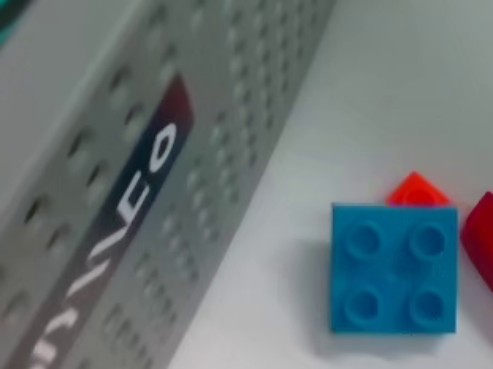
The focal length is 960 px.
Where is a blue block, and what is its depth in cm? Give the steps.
Position in the image: (393, 252)
Edge pixels: (332, 269), (457, 269)
Size in pixels = 457 − 332 = 125 px
Actual size ≈ 3.0 cm
Distance from the camera = focal length × actual size ÷ size in pixels = 960 × 3.0 ÷ 125 = 23.0 cm
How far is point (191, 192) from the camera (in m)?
0.180
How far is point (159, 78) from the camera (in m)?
0.141
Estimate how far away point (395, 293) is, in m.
0.233
